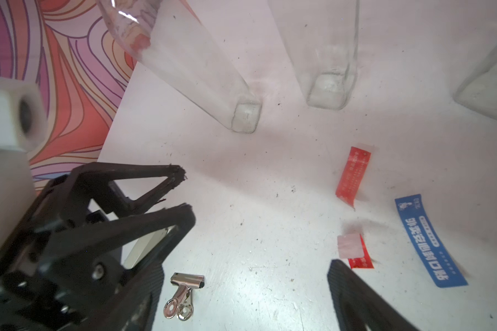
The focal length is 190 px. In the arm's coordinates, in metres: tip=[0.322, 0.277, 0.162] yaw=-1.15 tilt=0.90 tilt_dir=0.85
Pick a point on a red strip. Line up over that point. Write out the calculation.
Red strip: at (363, 262)
Spot straight below the gripper: (306, 250)
Error right in the image ≈ 0.058 m
Error up in the image ≈ -0.008 m
Image right, in the arm's axes = (cos(yaw), sin(yaw)) = (cos(-1.15), sin(-1.15)) = (0.408, -0.913)
Image up, in the arm's axes = (-sin(yaw), cos(yaw)) = (0.913, 0.408)
Move = error right × image right + error up × image up = 0.058 × (0.408, -0.913) + (-0.008) × (0.913, 0.408) = (0.016, -0.056) m
New position = tip + move = (0.322, 0.277) + (0.016, -0.056) = (0.338, 0.221) m
Length of the move = √(0.016² + (-0.056)²) = 0.058 m
Lined up already (within 0.02 m)? 0.058 ≥ 0.02, so no
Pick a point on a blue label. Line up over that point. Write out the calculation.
Blue label: at (444, 272)
Spot straight below the gripper: (306, 250)
Error right in the image ≈ 0.119 m
Error up in the image ≈ -0.011 m
Image right, in the arm's axes = (cos(yaw), sin(yaw)) = (cos(-1.15), sin(-1.15)) = (0.408, -0.913)
Image up, in the arm's axes = (-sin(yaw), cos(yaw)) = (0.913, 0.408)
Move = error right × image right + error up × image up = 0.119 × (0.408, -0.913) + (-0.011) × (0.913, 0.408) = (0.039, -0.113) m
New position = tip + move = (0.322, 0.277) + (0.039, -0.113) = (0.361, 0.164) m
Length of the move = √(0.039² + (-0.113)²) = 0.120 m
Lined up already (within 0.02 m)? 0.120 ≥ 0.02, so no
